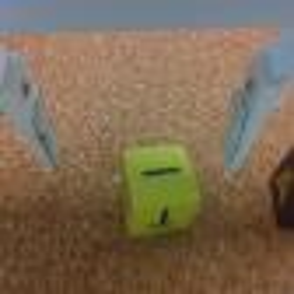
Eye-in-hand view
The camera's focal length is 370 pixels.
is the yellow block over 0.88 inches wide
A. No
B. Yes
B. Yes
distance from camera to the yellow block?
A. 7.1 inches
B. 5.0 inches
A. 7.1 inches
